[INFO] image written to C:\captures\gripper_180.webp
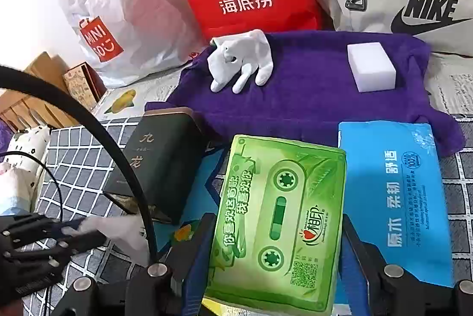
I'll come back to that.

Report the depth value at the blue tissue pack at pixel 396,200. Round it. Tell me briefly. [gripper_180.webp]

17 centimeters or so.

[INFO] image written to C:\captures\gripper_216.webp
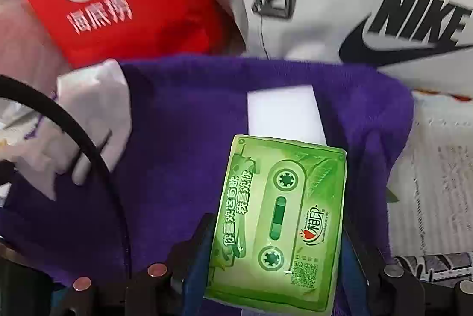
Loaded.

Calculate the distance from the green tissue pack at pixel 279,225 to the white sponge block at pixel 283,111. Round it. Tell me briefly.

approx 10 centimeters

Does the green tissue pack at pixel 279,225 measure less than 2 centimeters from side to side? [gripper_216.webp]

No

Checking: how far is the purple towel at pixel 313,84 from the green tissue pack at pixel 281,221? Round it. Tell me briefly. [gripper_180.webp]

Around 28 centimeters, point to point.

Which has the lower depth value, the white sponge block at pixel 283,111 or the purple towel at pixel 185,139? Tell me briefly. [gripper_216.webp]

The white sponge block, it seems.

